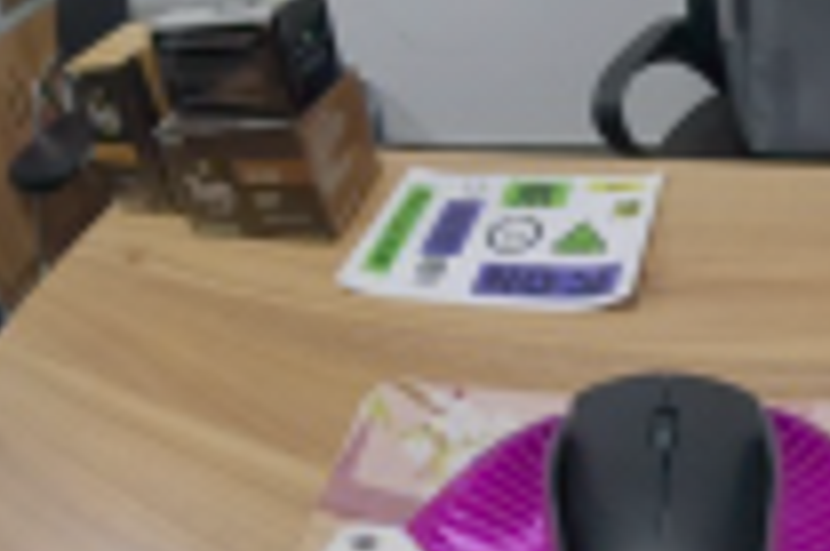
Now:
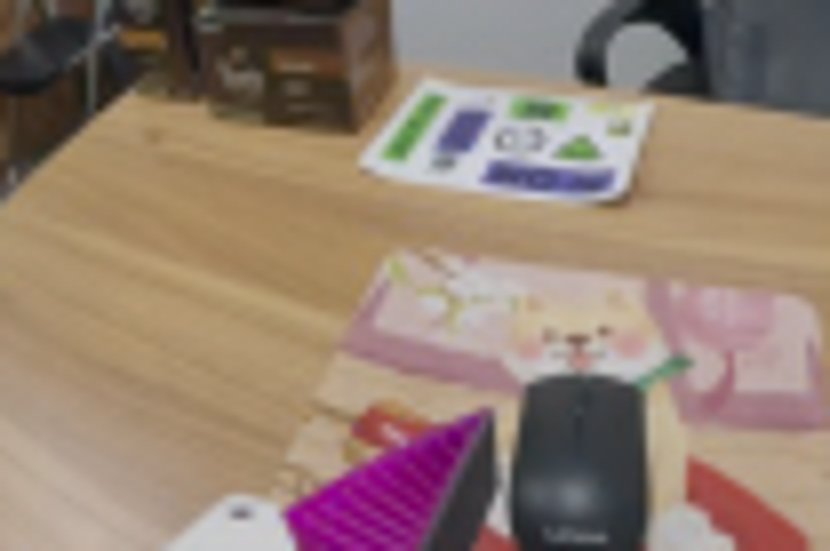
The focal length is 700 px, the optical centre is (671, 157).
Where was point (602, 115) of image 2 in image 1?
[606, 194]
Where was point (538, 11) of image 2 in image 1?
[558, 58]
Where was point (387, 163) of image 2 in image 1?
[368, 276]
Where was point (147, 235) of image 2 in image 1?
[128, 372]
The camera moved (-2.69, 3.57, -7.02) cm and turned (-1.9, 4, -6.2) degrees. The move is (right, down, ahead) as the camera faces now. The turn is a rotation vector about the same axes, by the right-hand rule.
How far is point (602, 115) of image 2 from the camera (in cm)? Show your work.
In image 1: (606, 194)
Lens distortion: small
Corrected for the turn = (606, 194) rotated by (1.9, -4, 6.2) degrees = (554, 161)
Disparity in x = 554 - 602 = -48 px
Pixels from centre = 554 - 671 = -117 px
Depth = (focal length · move right - pixels from centre · move ahead) / disparity = (700 · (-2.69) - (-117) · (-7.02)) / (-48) = (-1883 - 821.34) / (-48) = -2704.34 / (-48) = 56.3 cm
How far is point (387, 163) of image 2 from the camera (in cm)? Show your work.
In image 1: (368, 276)
Lens distortion: too large to triangulate
Depth ≈ 48.2 cm
